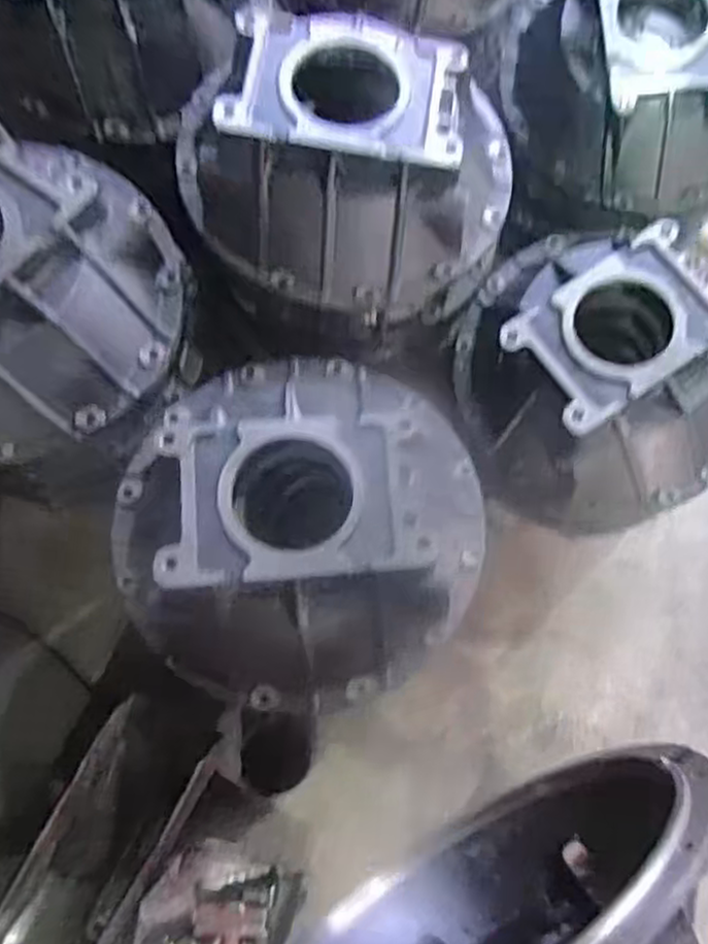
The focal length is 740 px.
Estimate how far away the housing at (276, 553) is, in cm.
76.8
